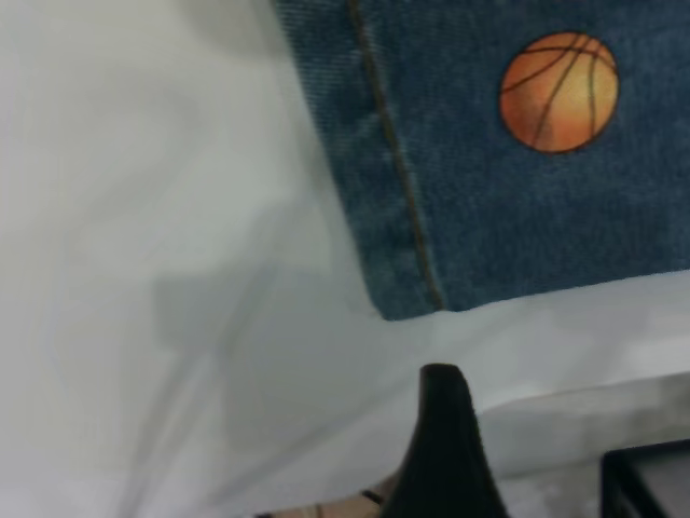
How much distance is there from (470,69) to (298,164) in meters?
0.049

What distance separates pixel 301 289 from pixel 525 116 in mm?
75

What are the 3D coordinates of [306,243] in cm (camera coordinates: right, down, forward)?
(-1.2, -0.7, 18.0)

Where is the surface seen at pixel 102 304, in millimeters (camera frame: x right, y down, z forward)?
(-68, 10, 181)

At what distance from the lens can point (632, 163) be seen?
0.177 metres

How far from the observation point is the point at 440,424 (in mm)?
102

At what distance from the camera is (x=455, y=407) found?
107mm

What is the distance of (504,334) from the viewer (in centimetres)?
19.5

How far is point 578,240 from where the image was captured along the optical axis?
7.23 inches

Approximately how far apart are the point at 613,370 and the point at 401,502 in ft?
0.469

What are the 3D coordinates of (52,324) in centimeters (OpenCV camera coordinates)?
(-8.2, 1.6, 18.1)

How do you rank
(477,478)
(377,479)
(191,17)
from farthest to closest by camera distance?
(377,479)
(191,17)
(477,478)

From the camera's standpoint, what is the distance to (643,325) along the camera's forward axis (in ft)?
0.651

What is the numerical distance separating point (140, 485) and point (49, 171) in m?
0.098

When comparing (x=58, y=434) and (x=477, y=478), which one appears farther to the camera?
(x=58, y=434)

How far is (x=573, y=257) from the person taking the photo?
186 millimetres

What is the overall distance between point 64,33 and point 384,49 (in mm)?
75

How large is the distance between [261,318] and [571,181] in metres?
0.093

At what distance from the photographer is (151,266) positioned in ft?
0.584

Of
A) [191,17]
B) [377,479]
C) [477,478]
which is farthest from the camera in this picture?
[377,479]

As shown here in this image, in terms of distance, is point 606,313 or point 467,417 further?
point 606,313

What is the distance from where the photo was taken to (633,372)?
0.671ft

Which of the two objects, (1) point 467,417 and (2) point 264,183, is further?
(2) point 264,183
